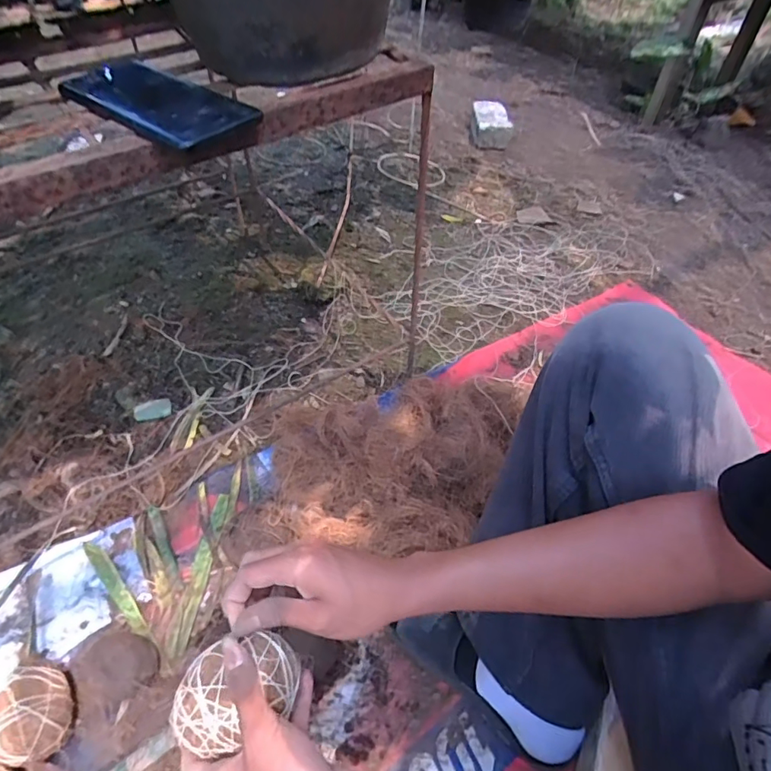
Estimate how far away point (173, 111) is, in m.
0.365
